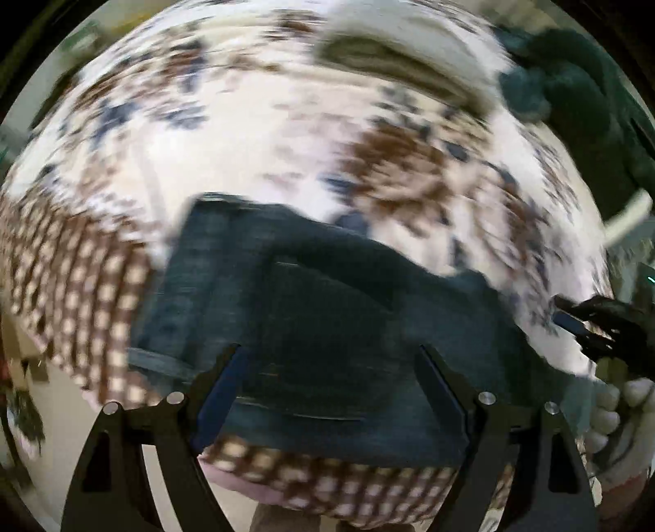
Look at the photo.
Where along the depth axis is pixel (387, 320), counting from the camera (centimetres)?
19.7
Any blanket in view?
Yes
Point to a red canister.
No red canister in view
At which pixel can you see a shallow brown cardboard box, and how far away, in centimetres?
Not in frame
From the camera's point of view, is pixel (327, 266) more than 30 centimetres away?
No
